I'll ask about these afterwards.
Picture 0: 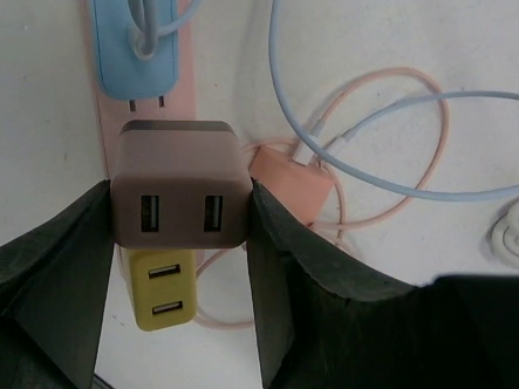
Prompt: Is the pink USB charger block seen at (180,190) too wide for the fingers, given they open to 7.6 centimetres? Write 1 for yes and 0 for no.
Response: 0

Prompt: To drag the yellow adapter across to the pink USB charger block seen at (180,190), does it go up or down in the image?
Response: up

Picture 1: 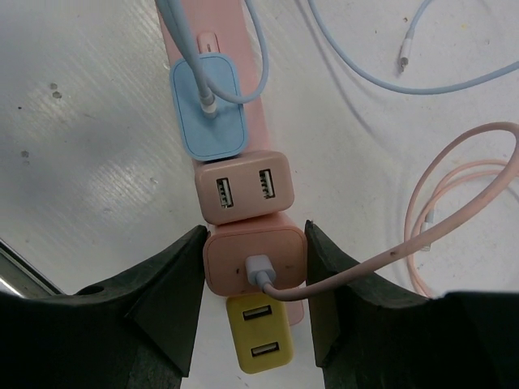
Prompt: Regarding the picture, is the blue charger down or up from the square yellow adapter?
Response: up

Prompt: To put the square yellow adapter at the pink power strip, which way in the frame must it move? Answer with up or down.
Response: up

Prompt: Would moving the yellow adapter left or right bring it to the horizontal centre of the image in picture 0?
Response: right

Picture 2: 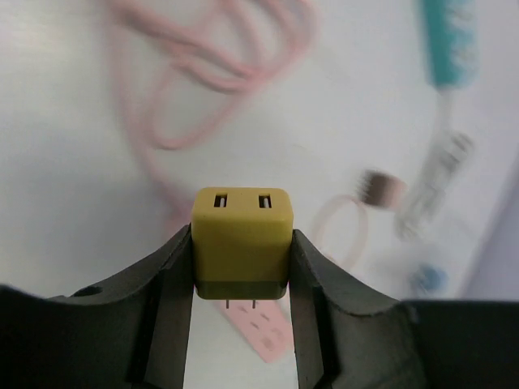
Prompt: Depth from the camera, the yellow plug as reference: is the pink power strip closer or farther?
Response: farther

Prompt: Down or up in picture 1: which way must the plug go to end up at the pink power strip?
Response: up

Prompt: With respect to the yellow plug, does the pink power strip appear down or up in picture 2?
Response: down

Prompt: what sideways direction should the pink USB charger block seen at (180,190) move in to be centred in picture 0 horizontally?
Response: right

